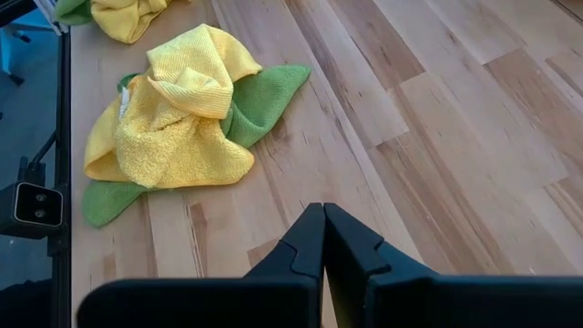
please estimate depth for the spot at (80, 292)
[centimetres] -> Somewhere near 29.4 centimetres.
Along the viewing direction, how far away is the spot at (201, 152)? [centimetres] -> Roughly 28.6 centimetres.
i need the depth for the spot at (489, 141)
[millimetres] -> Maybe 249 millimetres.
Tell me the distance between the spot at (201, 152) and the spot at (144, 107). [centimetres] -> It comes to 7.2 centimetres.
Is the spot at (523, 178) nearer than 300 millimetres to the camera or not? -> Yes
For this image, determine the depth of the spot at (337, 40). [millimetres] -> 332 millimetres or so.
